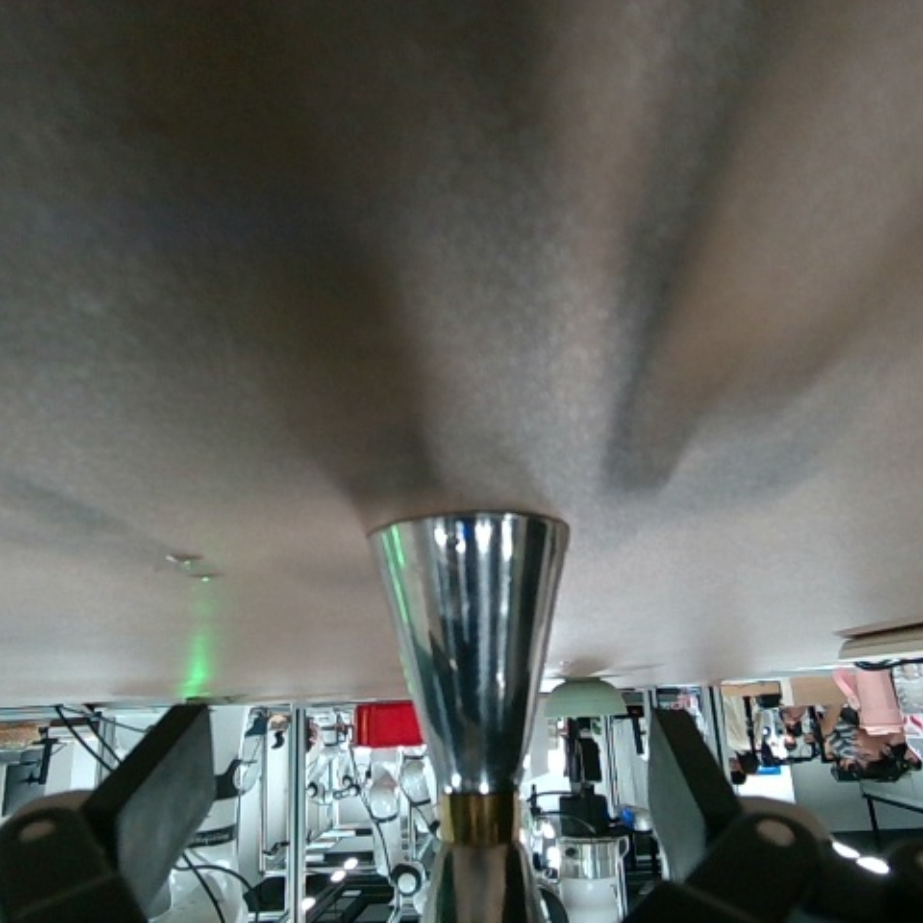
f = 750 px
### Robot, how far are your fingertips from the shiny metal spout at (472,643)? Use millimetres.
The gap is 41 mm.

